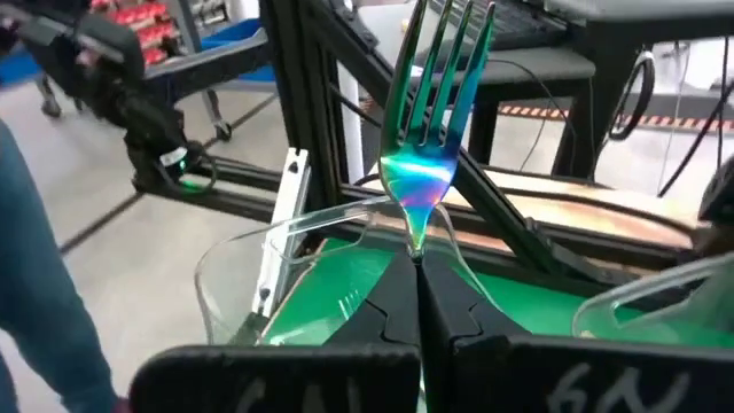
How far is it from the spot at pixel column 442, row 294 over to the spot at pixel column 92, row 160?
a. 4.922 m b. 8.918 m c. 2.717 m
c
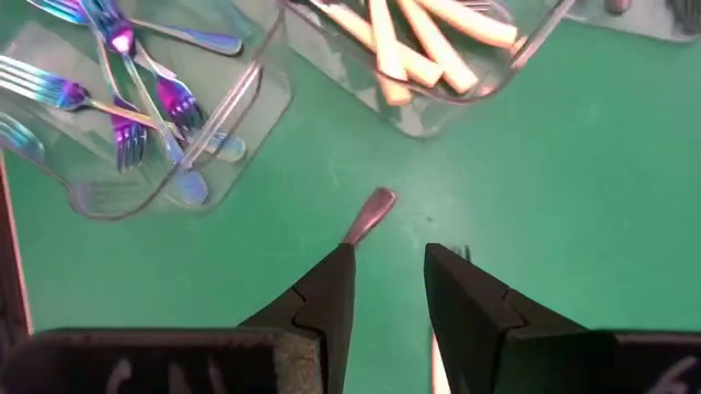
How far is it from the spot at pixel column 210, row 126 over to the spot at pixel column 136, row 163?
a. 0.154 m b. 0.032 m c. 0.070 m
c
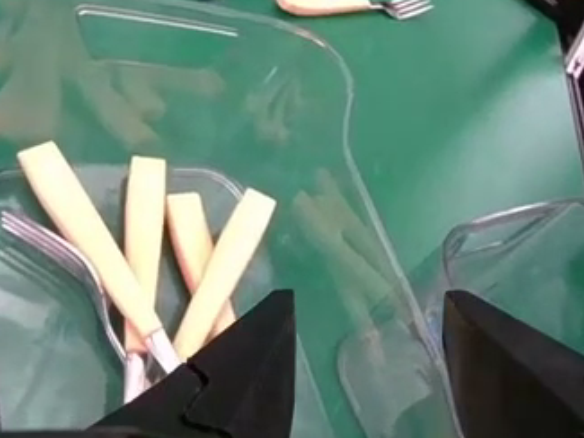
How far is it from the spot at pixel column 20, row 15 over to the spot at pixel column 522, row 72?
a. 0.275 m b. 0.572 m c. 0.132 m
b
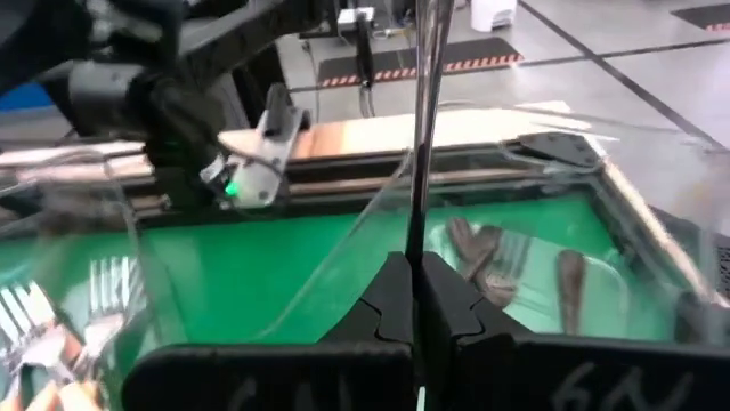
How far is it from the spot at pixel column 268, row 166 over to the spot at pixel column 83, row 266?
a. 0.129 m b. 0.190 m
b
